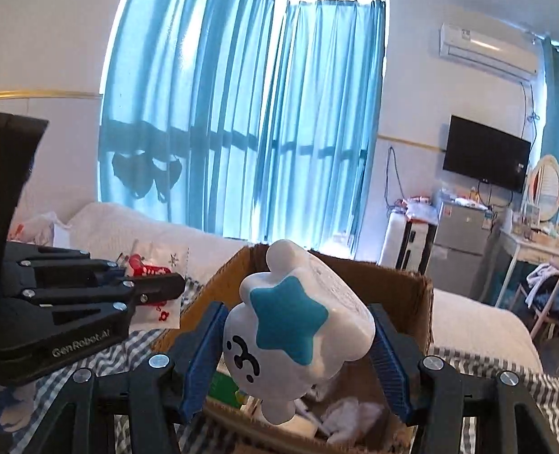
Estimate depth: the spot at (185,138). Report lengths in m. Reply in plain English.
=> From the lens, the spot at (185,138) is about 1.34 metres away.
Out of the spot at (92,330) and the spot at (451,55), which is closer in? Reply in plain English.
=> Comparing how far the spot at (92,330) and the spot at (451,55) are from the camera, the nearer is the spot at (92,330).
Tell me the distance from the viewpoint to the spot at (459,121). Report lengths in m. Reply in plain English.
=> The depth of the spot at (459,121) is 1.57 metres.
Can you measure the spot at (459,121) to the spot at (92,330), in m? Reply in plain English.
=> The spot at (92,330) lies at a distance from the spot at (459,121) of about 2.15 metres.
